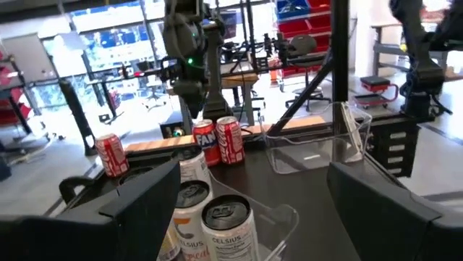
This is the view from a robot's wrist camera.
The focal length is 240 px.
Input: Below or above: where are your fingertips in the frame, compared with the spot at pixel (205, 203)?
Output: above
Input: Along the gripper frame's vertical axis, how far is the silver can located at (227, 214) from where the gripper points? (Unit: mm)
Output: down 110
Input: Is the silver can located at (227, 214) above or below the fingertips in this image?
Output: below
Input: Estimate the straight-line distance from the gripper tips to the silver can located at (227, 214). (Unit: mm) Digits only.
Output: 154
